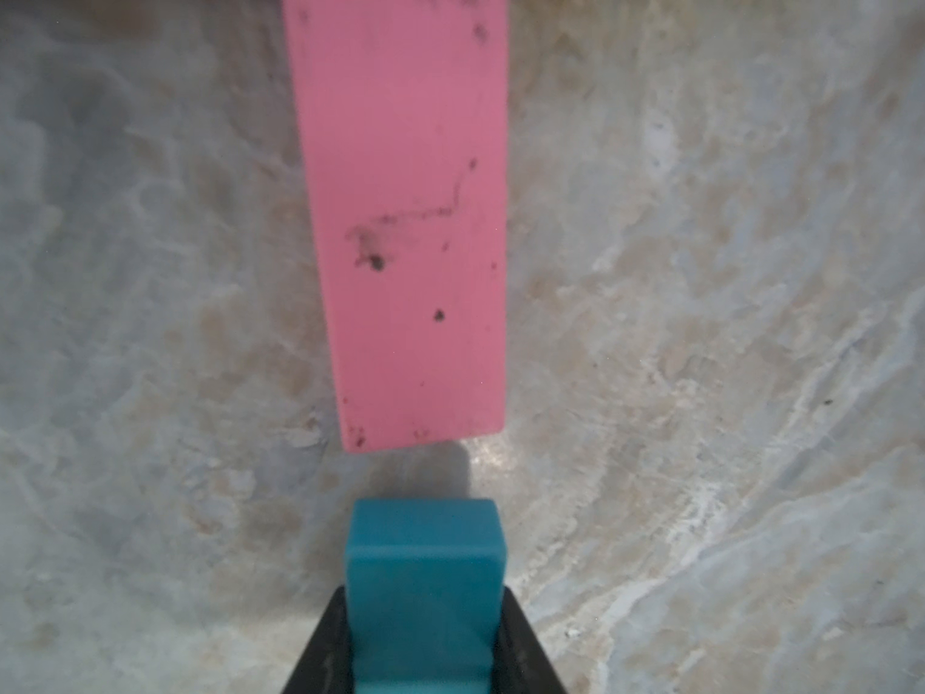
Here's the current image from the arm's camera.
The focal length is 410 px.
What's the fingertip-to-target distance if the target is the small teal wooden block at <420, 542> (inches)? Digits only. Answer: 1.1
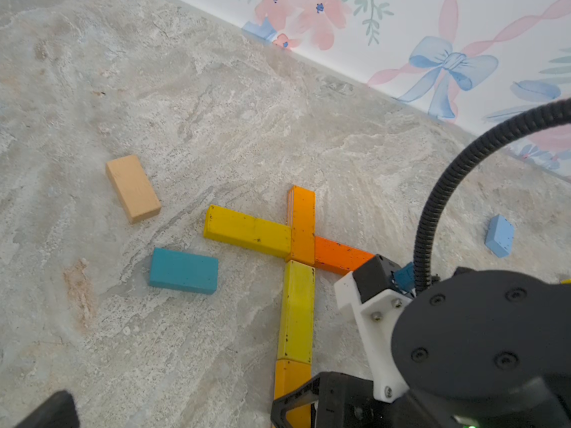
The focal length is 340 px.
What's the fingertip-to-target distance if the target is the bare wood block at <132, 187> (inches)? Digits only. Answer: 9.7
